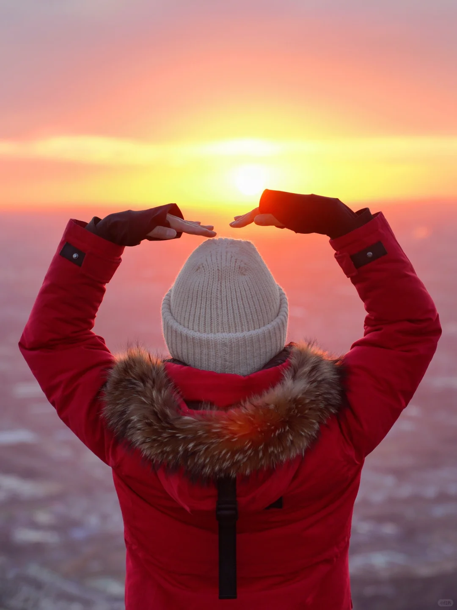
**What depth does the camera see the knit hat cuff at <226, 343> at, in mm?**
1473 millimetres or so.

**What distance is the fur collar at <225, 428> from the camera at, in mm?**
That's 1364 millimetres.

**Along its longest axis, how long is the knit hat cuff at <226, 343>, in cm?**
It measures roughly 21.0 centimetres.

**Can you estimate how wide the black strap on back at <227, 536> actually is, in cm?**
It's about 2.7 centimetres across.

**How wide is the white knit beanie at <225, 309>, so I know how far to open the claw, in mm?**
The white knit beanie at <225, 309>: about 223 millimetres.

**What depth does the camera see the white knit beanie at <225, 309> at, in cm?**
Estimated at 148.2 centimetres.

